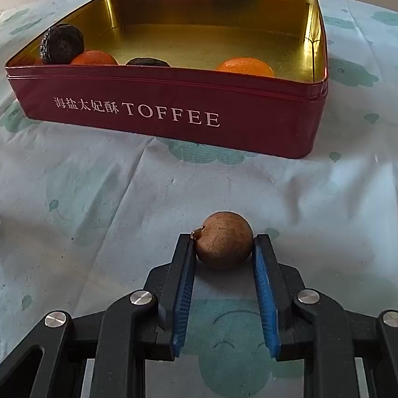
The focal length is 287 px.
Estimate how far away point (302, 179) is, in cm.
15.5
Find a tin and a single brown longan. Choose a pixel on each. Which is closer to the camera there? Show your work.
Tin: pixel (178, 115), depth ≈ 16.0 cm
Single brown longan: pixel (223, 239), depth ≈ 11.1 cm
Compare the depths: 11.1 < 16.0
Answer: single brown longan
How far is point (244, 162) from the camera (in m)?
0.163
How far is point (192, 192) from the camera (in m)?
0.151
